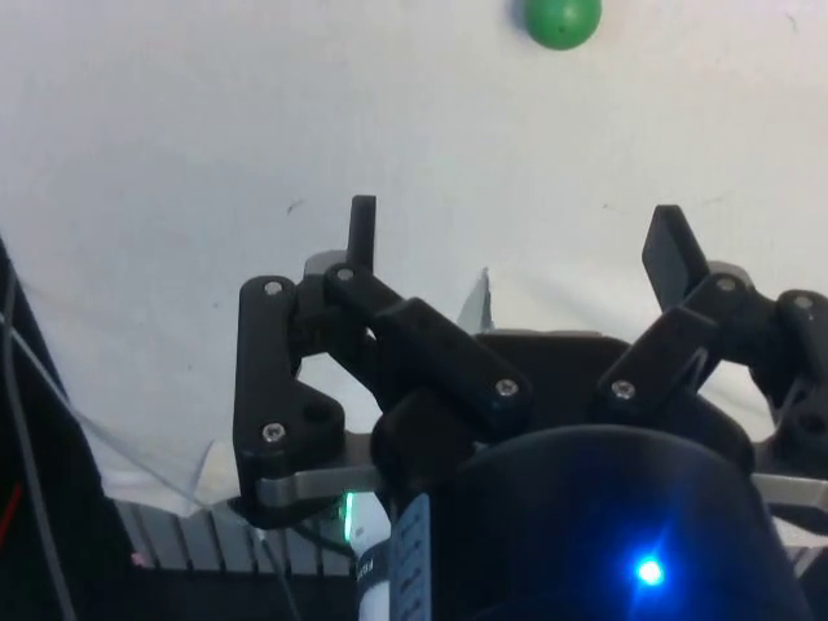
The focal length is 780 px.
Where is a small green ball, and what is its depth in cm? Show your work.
Location: (559, 25)
Endpoints: (527, 25), (597, 25)
Size in pixels = 597 − 527 = 70 px
Real size ≈ 3.8 cm
Depth = focal length × real size ÷ size in pixels = 780 × 3.8 ÷ 70 = 42.3 cm
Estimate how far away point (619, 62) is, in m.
0.491
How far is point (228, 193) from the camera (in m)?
0.573
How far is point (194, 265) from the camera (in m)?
0.624
